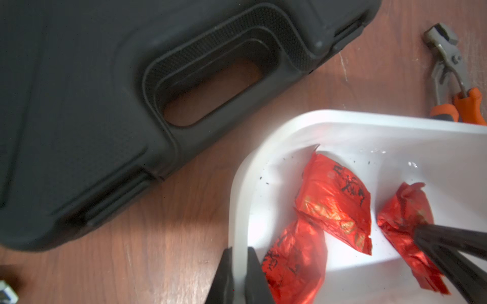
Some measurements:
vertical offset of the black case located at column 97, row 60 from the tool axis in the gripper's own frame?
The gripper should go 89 mm up.
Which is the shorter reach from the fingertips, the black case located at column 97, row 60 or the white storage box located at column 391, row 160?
The black case is the nearer one.
